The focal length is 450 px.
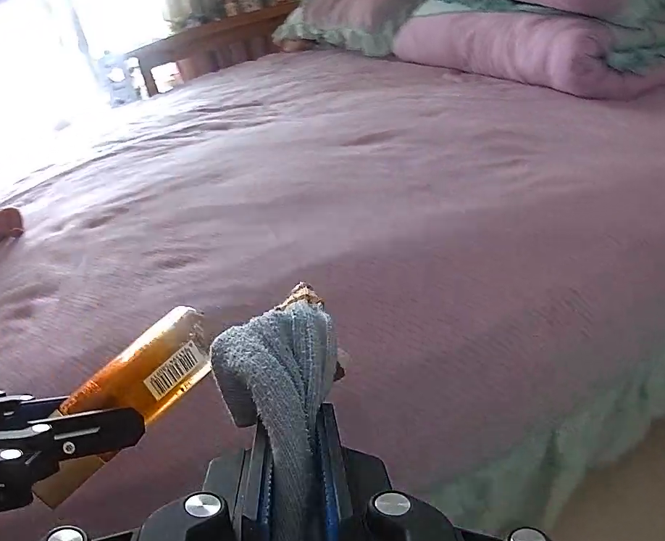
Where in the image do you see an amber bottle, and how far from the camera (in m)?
[153,362], 0.189 m

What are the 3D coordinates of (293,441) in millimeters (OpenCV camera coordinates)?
(-9, 39, 97)

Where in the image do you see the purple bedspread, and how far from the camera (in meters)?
[364,199], 0.386 meters

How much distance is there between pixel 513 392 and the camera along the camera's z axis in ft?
0.74

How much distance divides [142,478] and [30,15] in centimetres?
314.5

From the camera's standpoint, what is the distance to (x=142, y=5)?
2.20 meters

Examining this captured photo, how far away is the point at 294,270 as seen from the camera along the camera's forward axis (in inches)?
12.40

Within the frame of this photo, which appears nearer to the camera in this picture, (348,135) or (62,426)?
(62,426)

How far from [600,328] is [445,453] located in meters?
0.13

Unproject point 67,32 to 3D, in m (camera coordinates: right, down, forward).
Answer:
(-1.571, -1.521, 2.097)

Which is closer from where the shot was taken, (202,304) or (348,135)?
(202,304)

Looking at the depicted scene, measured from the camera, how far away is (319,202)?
1.304 ft

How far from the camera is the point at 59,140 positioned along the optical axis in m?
1.26

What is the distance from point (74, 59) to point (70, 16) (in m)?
0.30

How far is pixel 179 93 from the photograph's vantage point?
130.4 cm

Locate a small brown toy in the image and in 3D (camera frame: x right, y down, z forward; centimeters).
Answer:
(4, 225), at (-44.9, -7.4, 49.3)

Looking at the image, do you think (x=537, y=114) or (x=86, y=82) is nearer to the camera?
(x=537, y=114)

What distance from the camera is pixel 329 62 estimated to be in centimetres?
114.3

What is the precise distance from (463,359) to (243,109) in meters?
0.74

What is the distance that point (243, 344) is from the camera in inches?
4.70

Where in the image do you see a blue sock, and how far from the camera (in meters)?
[287,394], 0.106 meters
